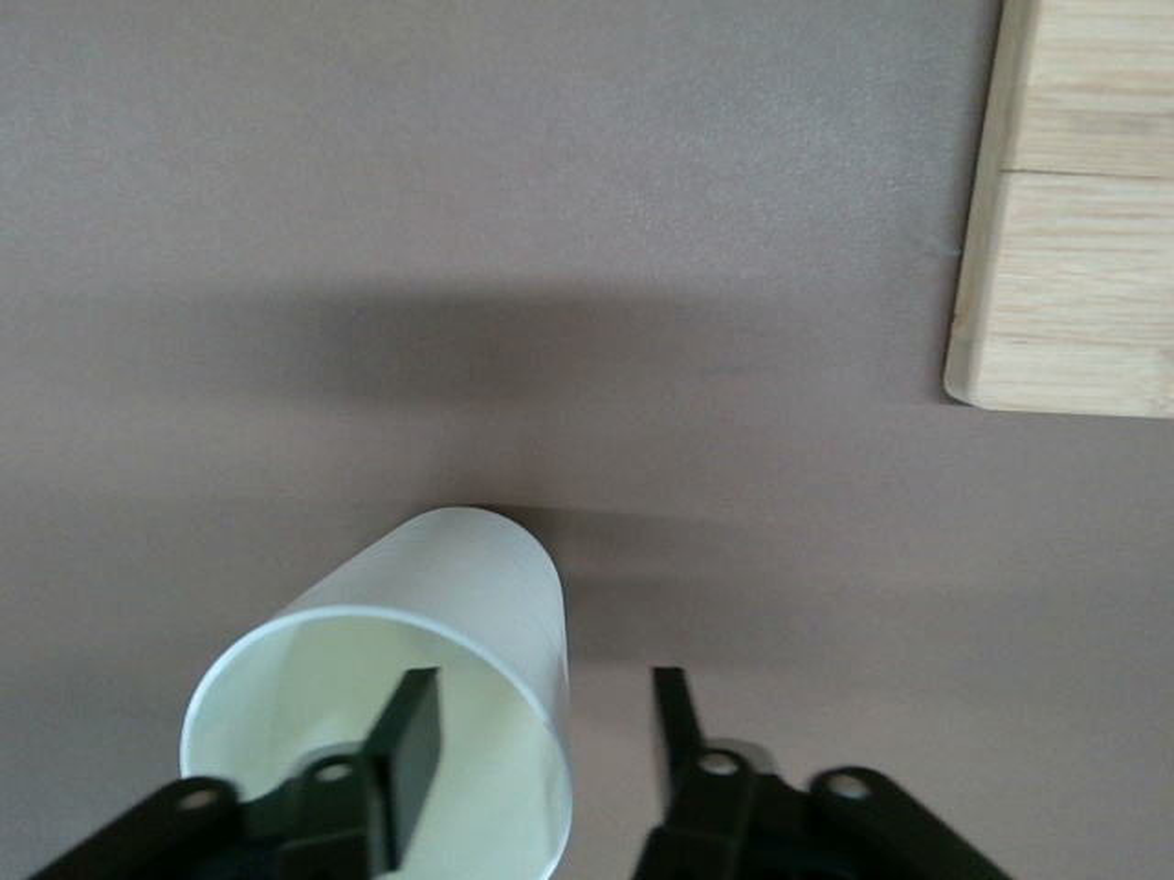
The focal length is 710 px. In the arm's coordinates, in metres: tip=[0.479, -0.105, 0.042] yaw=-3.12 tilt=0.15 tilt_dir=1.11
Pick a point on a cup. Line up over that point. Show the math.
Cup: pixel (459, 594)
Where the gripper would land: (562, 611)
Gap right in the image ≈ -0.014 m
Gap up in the image ≈ 0.033 m
Image right, in the arm's axes = (cos(yaw), sin(yaw)) = (cos(-3.12), sin(-3.12)) = (-1.000, -0.022)
Image up, in the arm's axes = (-sin(yaw), cos(yaw)) = (0.022, -1.000)
Move = gap right × image right + gap up × image up = -0.014 × (-1.000, -0.022) + 0.033 × (0.022, -1.000) = (0.015, -0.033) m
New position = tip + move = (0.479, -0.105) + (0.015, -0.033) = (0.494, -0.138) m
Length of the move = √(0.015² + (-0.033)²) = 0.036 m
Lined up already (within 0.02 m)? 0.036 ≥ 0.02, so no
